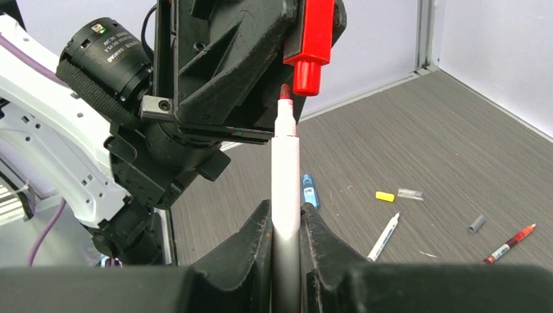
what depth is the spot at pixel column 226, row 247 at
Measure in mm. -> ~95 mm.
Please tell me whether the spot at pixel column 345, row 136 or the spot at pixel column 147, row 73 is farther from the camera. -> The spot at pixel column 345, row 136.
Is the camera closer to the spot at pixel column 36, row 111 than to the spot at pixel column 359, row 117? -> Yes.
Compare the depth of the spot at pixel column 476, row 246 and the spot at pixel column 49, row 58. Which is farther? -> The spot at pixel column 476, row 246.
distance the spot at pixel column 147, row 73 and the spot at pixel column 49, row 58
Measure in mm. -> ~150 mm.
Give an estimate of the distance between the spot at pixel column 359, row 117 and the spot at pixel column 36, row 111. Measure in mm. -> ~623 mm.
